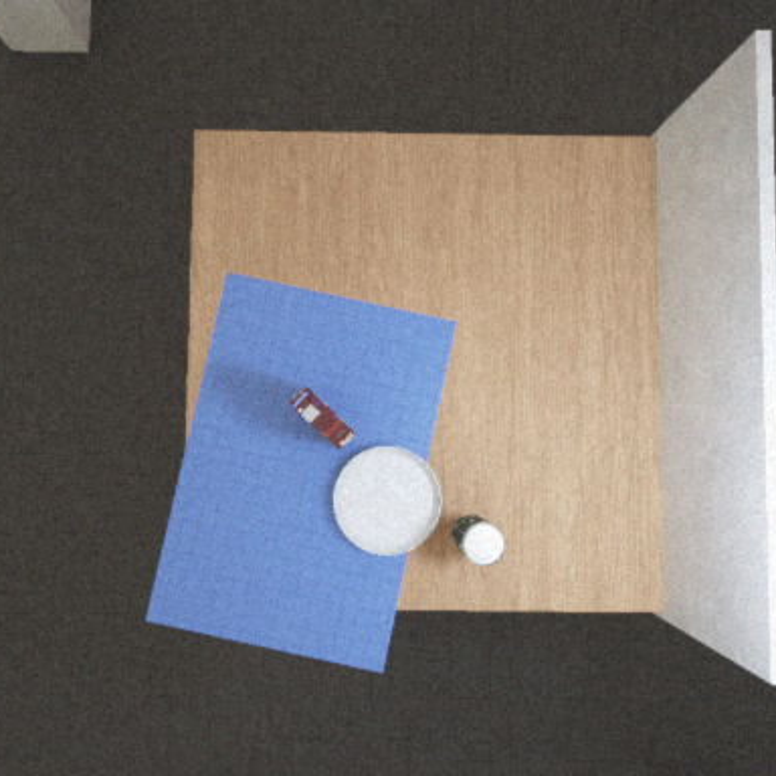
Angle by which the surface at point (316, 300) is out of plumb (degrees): 88 degrees
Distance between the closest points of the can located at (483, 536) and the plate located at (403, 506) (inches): 1.2 in
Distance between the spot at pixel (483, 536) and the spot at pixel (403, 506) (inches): 6.6 in
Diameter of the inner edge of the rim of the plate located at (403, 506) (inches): 6.9 in
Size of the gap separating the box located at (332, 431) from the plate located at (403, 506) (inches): 1.0 in
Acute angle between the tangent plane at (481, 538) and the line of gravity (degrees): 89 degrees
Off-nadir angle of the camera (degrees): 5 degrees
